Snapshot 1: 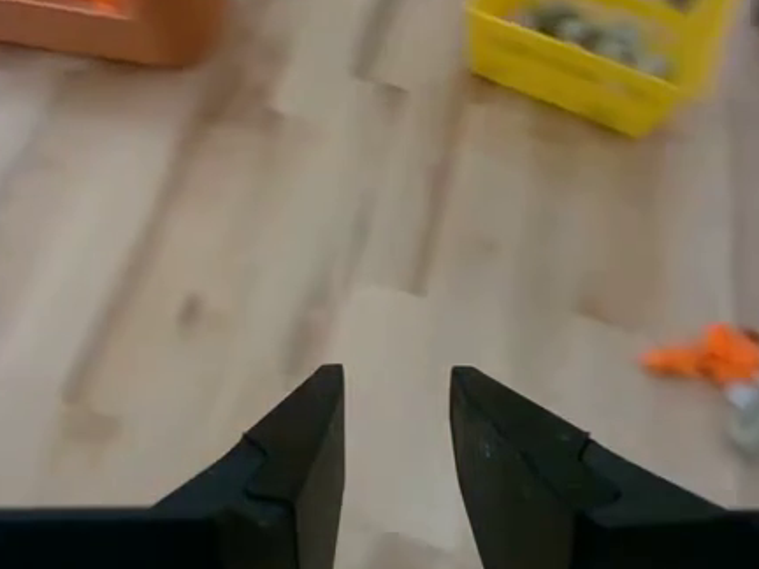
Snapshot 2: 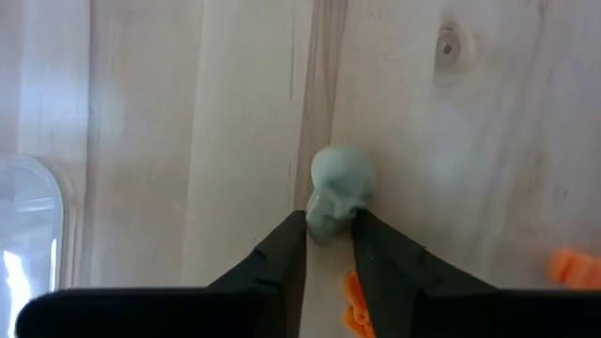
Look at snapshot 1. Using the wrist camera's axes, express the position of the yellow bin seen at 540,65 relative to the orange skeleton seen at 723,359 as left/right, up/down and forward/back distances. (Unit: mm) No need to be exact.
left 79 mm; up 182 mm; forward 60 mm
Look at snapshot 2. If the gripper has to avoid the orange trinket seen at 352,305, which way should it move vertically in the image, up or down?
up
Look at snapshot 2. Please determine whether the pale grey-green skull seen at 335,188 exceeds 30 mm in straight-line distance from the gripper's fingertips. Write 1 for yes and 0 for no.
0
